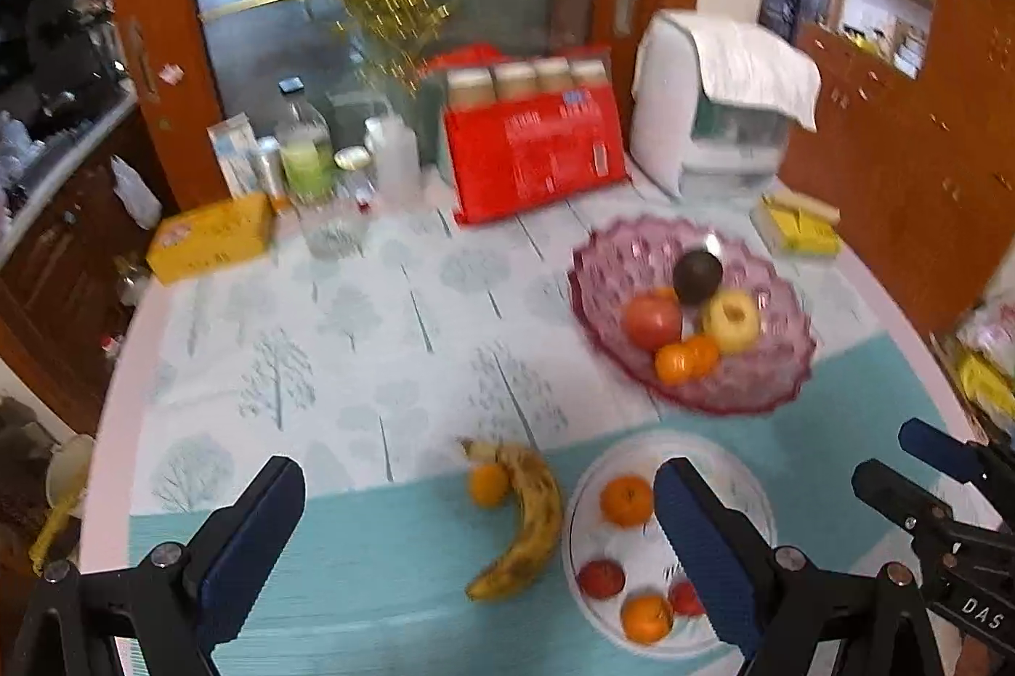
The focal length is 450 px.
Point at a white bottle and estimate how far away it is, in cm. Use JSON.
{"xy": [393, 147], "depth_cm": 55.6}
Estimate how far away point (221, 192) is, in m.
0.639
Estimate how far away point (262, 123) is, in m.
0.593
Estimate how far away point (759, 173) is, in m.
0.617
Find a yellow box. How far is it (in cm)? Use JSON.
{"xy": [207, 238], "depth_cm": 52.0}
